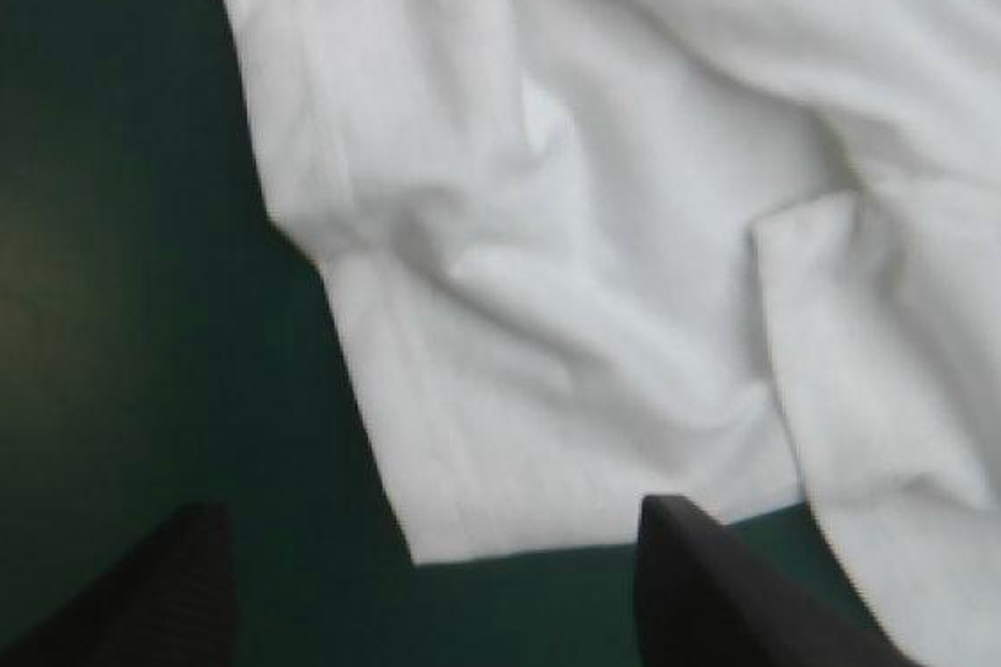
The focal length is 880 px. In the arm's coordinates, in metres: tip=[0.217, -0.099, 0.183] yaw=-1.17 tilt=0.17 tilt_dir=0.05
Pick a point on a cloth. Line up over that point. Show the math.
Cloth: at (646, 214)
Spot straight below the gripper: (409, 371)
Offset right in the picture ≈ 0.060 m
Offset up in the picture ≈ 0.037 m
Picture right, in the arm's axes = (cos(yaw), sin(yaw)) = (cos(-1.17), sin(-1.17)) = (0.390, -0.921)
Picture up, in the arm's axes = (-sin(yaw), cos(yaw)) = (0.921, 0.390)
Move = offset right · picture right + offset up · picture up = 0.060 · (0.390, -0.921) + 0.037 · (0.921, 0.390) = (0.057, -0.041) m
Goal = tip + move = (0.217, -0.099) + (0.057, -0.041) = (0.274, -0.140) m
Length of the move = √(0.057² + (-0.041)²) = 0.070 m
Lined up to begin with (within 0.02 m)? 0.070 ≥ 0.02, so no
